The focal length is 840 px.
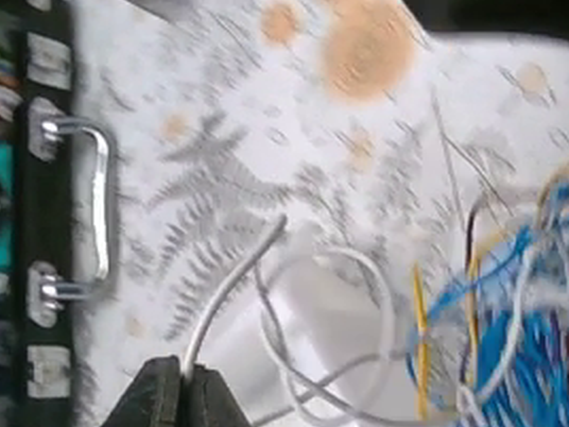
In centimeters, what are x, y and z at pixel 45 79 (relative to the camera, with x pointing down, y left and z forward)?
(-7.8, 14.0, 48.3)

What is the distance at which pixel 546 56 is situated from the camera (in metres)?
0.320

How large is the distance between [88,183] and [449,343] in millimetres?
248

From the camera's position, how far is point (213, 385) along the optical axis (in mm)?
127

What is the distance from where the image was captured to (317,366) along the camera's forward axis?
0.361 m

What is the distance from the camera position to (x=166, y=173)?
1.452 feet

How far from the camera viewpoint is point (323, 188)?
376mm

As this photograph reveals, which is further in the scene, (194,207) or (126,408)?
(194,207)

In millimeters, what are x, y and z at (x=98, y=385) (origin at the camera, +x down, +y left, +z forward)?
(96, 104, 454)

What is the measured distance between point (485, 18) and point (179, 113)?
0.993 feet

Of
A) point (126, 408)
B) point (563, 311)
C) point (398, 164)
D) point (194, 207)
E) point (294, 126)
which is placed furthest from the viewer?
point (194, 207)

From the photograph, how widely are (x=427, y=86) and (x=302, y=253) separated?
0.089 m

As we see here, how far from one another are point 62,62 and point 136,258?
0.132 m

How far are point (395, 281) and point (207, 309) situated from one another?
0.099 metres

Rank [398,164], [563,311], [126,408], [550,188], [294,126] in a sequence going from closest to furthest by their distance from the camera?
[126,408] → [563,311] → [550,188] → [398,164] → [294,126]

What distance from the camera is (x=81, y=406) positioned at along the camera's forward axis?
46.1 cm

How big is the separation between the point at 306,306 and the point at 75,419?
0.581 ft

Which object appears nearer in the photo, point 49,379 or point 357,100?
point 357,100

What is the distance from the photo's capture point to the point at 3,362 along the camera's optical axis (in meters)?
0.467

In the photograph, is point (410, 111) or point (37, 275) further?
point (37, 275)

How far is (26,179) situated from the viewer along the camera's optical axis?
1.521ft

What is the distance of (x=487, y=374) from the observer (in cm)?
30.6

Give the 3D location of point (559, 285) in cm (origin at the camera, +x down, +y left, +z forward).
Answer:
(2.5, -9.2, 29.1)
